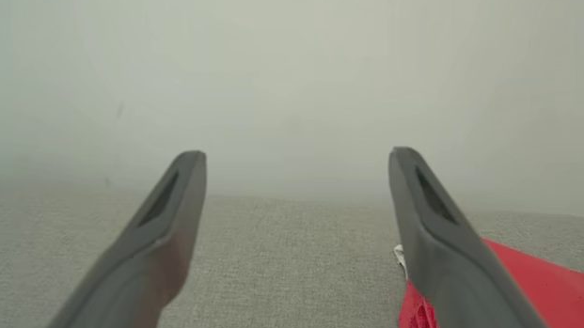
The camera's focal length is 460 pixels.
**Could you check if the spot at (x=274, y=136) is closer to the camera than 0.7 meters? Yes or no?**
yes

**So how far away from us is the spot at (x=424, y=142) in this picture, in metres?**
0.463

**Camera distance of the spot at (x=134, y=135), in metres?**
0.489

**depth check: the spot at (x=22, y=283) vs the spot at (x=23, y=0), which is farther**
spot at (x=23, y=0)

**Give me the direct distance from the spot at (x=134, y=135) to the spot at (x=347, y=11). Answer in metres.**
0.252

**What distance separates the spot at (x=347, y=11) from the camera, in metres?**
0.408

